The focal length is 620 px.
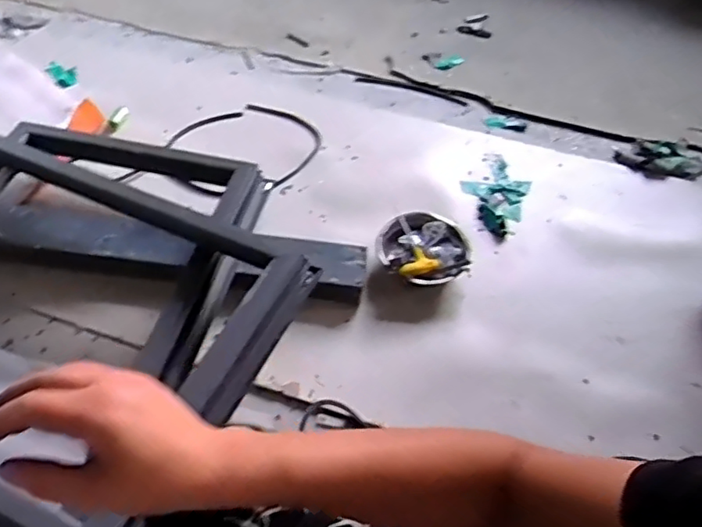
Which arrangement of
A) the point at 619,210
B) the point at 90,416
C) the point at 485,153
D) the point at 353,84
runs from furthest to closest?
the point at 353,84, the point at 485,153, the point at 619,210, the point at 90,416

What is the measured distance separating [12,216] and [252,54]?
81.9cm

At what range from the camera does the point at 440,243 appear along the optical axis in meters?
1.293

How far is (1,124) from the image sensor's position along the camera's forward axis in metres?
1.588

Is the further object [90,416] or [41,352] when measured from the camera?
[41,352]

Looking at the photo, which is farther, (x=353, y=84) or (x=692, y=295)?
(x=353, y=84)

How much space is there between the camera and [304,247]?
123.7 centimetres

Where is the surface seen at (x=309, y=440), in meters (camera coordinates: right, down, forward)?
(-0.027, 0.117, 0.410)

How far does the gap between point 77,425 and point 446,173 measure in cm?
119.6

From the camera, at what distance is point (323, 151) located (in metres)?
1.507

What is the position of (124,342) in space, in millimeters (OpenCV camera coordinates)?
(-420, 146, 1148)

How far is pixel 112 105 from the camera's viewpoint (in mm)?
1697

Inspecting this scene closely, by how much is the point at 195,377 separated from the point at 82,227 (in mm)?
452

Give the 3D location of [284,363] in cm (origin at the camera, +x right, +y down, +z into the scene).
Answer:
(-11.9, 18.0, 111.5)

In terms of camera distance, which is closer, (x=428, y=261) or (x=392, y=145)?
(x=428, y=261)

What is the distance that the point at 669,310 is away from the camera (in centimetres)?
118.5

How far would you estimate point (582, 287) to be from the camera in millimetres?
1226

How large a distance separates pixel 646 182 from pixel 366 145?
2.117 ft

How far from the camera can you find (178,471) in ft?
1.190

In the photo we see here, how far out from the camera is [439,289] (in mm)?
1207

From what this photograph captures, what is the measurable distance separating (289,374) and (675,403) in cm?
66.3

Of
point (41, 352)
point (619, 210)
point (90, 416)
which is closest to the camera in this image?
point (90, 416)

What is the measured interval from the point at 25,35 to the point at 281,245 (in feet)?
4.139
